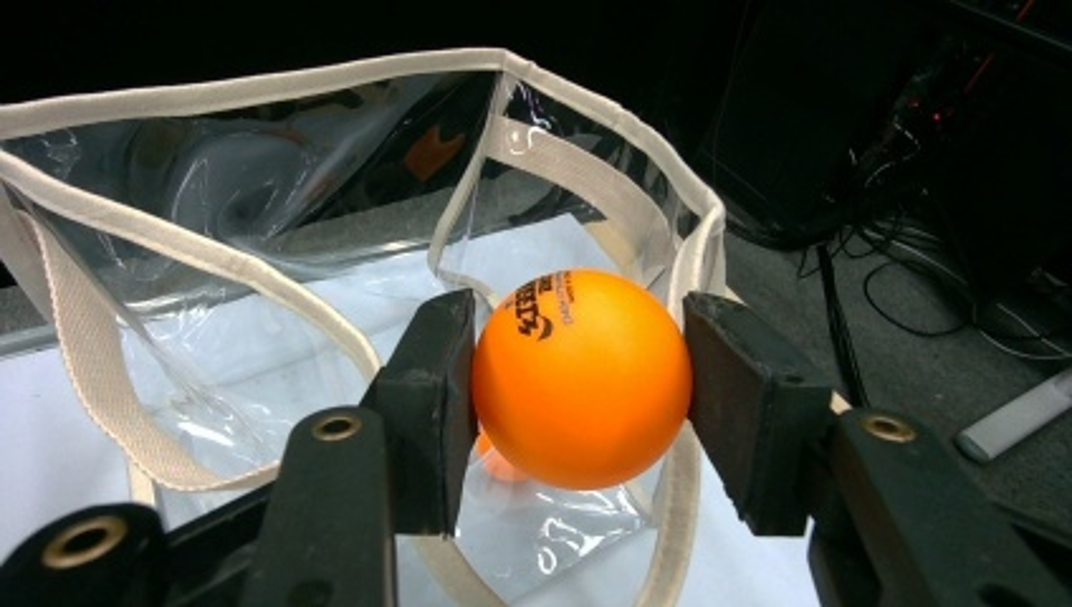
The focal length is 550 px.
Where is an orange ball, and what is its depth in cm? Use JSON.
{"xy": [582, 367], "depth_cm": 8.7}
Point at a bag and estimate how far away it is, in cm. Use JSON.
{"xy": [243, 216], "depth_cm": 26.4}
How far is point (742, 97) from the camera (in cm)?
141.5
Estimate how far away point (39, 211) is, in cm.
17.8
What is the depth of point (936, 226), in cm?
161.8
